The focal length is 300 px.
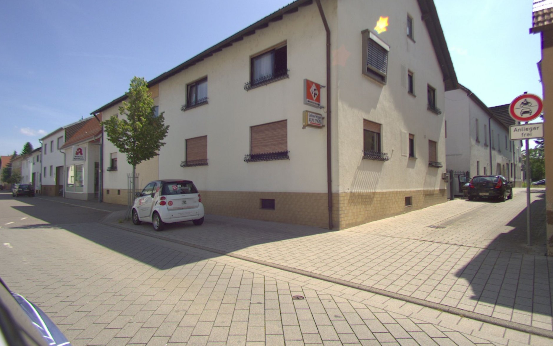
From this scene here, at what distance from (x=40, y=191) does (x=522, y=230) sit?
54.8 m

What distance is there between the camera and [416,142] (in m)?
13.4

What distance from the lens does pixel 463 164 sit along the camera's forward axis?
2087cm

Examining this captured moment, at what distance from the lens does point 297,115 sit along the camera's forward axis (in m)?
9.84

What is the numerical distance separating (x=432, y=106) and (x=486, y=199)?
22.8 feet

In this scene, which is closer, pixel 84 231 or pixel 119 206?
pixel 84 231

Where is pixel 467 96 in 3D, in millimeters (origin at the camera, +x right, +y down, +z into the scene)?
(13391, -5204, 20748)

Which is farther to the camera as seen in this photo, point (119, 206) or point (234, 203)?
point (119, 206)

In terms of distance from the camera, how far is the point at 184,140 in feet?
48.6

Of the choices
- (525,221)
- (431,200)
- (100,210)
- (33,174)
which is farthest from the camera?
(33,174)

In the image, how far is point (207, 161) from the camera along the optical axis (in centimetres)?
1359

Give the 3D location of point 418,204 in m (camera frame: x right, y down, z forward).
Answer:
(6.33, 1.37, 13.19)

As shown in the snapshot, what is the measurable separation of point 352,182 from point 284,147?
105 inches

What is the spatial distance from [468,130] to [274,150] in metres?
16.9

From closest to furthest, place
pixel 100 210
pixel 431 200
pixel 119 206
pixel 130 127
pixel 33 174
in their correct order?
pixel 130 127, pixel 431 200, pixel 100 210, pixel 119 206, pixel 33 174

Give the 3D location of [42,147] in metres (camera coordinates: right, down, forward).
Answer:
(-32.30, -3.37, 40.42)

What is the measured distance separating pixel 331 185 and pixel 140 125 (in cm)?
740

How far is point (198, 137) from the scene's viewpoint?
556 inches

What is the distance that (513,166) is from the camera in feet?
118

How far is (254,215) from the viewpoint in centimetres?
1119

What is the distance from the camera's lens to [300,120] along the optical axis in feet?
31.9

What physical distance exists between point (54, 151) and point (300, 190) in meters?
38.1
